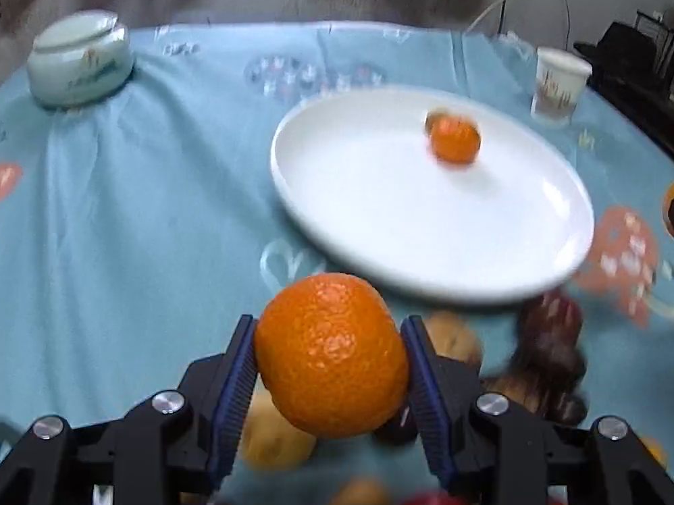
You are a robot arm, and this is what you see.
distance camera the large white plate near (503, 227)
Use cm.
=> About 29.8 centimeters.
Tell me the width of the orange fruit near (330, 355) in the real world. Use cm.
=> It's about 3.7 centimeters across.
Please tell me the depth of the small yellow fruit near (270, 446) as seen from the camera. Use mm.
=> It's 150 millimeters away.
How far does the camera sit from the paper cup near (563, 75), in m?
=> Around 0.403 meters.
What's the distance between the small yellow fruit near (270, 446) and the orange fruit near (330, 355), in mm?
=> That's roughly 87 millimeters.
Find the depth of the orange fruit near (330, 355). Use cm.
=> About 9.4 centimeters.
